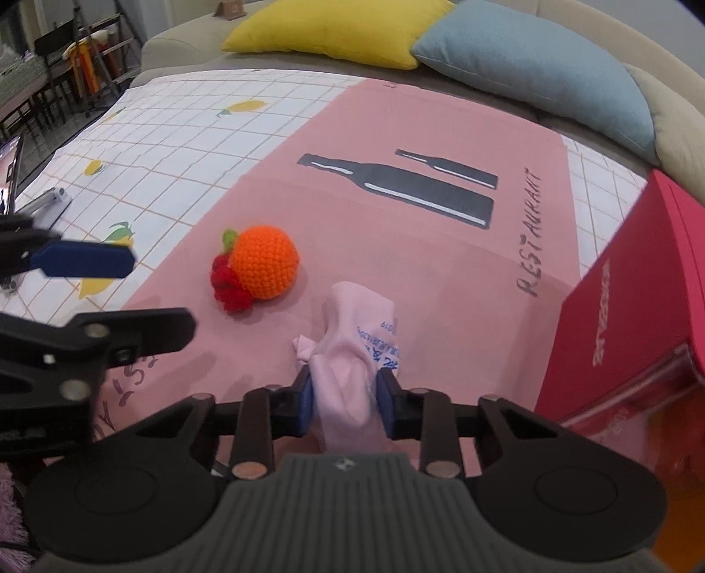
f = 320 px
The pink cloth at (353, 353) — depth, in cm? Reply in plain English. Close to 13.8 cm.
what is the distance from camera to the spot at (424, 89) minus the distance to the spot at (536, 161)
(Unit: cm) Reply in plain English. By about 12.1 cm.
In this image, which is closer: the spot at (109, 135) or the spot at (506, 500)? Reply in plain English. That's the spot at (506, 500).
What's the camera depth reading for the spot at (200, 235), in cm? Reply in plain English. Approximately 23.0 cm.
